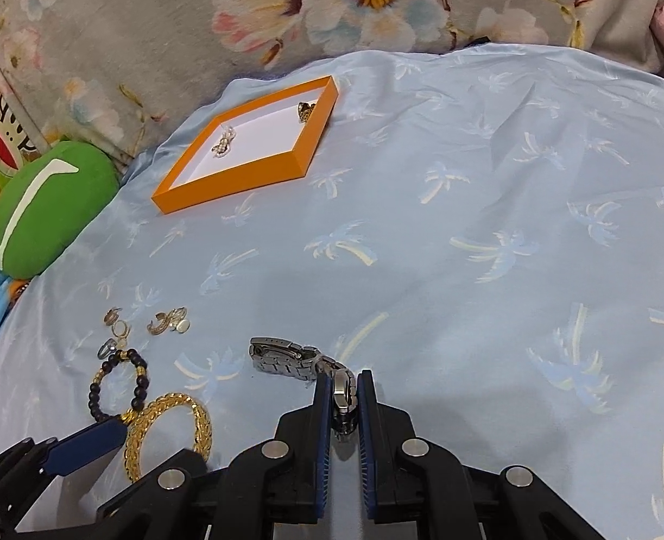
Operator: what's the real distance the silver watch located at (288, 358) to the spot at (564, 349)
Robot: 126 millimetres
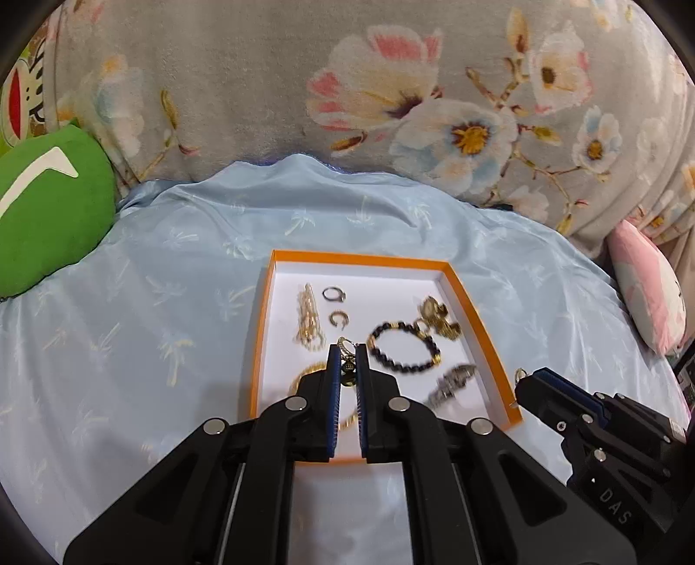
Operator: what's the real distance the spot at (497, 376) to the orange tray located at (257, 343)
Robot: 209 millimetres
